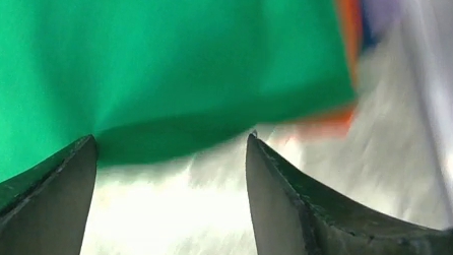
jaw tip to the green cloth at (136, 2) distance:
6 centimeters
